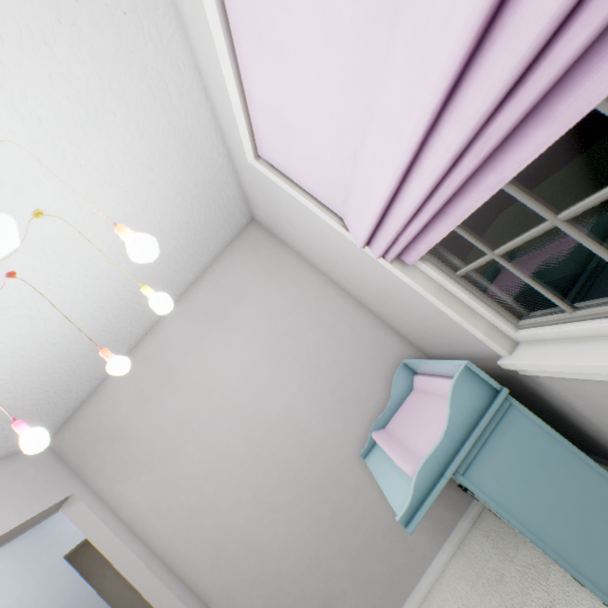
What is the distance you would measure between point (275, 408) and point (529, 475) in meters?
1.42

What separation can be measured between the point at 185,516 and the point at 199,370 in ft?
3.07

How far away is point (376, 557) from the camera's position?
1.95 metres

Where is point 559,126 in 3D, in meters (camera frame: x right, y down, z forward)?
(0.46, -0.32, 0.55)

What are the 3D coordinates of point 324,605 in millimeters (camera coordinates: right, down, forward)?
(128, 1886, 1900)

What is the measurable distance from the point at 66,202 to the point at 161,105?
486 mm

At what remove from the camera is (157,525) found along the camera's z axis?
1.98 metres

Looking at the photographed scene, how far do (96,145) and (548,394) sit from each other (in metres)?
2.03

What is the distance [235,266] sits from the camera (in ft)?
7.50

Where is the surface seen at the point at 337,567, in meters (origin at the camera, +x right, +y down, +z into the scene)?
(0.21, 1.68, 1.94)

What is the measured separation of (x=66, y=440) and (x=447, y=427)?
2.39 meters

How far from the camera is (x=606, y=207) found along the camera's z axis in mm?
9648

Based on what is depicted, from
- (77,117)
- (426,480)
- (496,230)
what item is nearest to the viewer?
(77,117)

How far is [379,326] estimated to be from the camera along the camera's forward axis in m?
2.21

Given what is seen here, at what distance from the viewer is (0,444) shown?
1.66 m

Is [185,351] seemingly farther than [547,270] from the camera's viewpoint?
No

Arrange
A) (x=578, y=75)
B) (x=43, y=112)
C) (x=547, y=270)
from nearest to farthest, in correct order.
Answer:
(x=578, y=75) → (x=43, y=112) → (x=547, y=270)

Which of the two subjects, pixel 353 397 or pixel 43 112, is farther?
pixel 353 397

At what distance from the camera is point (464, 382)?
1.25 meters

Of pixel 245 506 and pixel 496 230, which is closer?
pixel 245 506

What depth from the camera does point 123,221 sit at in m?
1.33

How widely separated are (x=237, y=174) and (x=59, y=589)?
3.78 metres

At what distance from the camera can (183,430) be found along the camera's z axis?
2.08m
